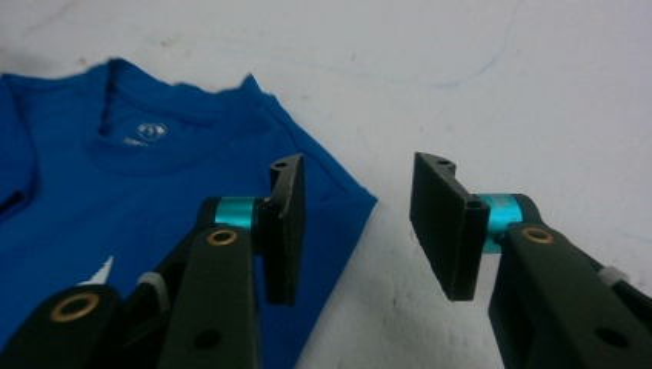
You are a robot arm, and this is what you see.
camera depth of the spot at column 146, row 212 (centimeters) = 16
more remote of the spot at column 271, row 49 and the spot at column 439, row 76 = spot at column 271, row 49
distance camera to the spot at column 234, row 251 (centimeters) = 7
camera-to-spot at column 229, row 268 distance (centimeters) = 6
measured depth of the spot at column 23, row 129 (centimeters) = 23
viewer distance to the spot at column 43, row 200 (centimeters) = 18
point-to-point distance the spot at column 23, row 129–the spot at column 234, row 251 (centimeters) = 25
